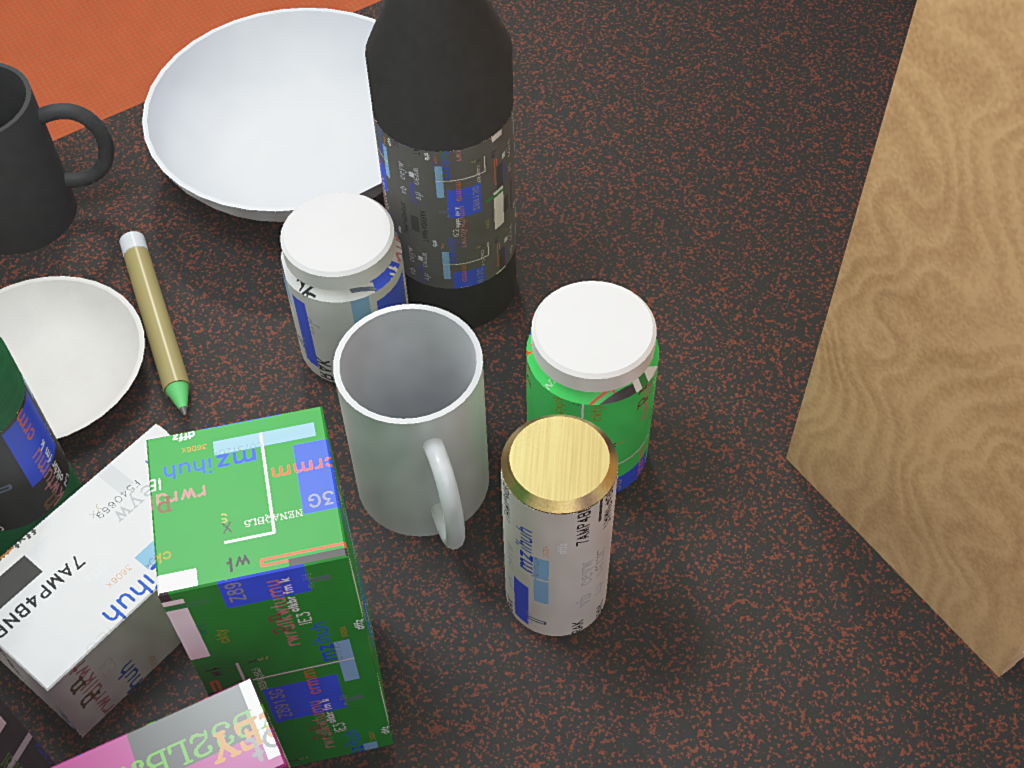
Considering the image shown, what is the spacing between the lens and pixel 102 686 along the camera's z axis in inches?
25.34

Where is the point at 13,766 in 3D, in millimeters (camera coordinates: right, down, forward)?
(-209, 160, 549)

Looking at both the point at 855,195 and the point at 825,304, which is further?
the point at 855,195

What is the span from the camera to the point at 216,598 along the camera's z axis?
0.50m

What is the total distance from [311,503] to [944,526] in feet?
1.05

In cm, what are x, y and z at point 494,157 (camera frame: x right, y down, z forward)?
(-0.9, -12.1, 70.1)

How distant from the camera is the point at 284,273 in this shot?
0.72 metres

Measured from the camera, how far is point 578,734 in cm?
65.2

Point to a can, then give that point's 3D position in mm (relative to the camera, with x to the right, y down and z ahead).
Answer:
(557,522), at (20, 62, 583)

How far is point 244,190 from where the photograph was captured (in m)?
0.87

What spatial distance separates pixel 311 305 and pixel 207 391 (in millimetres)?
104

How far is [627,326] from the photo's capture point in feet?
2.15

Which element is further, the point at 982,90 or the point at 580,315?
the point at 580,315

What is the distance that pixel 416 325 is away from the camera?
2.241ft

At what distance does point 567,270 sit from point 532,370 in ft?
0.59

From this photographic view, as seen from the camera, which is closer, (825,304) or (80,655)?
(80,655)

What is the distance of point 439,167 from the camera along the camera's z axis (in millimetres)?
691

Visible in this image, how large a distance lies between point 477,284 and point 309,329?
0.10 metres
